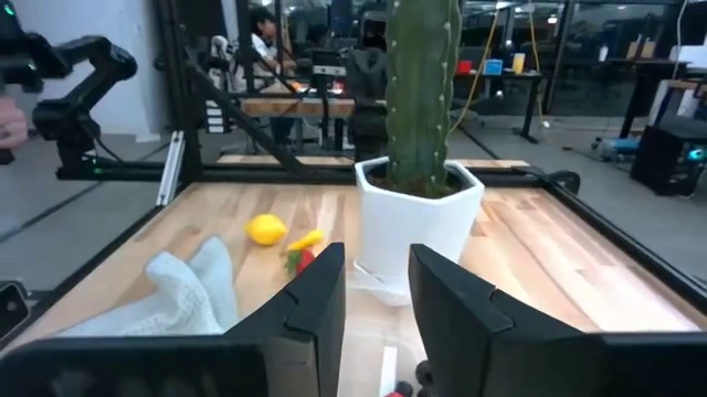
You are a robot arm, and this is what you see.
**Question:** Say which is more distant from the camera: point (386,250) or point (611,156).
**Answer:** Point (611,156).

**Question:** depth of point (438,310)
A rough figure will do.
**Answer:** 83 mm.

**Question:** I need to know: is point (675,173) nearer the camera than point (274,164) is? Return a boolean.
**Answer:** False

